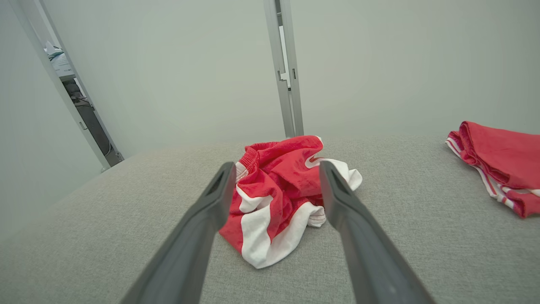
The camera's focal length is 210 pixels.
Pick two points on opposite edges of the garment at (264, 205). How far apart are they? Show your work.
Physical span ≈ 18.5 cm
Endpoints: (229, 243), (323, 144)
Apparent span = √((323 - 229)² + (243 - 144)²) = 137 px
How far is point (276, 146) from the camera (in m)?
0.295
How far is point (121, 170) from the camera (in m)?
0.557
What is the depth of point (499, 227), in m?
0.213
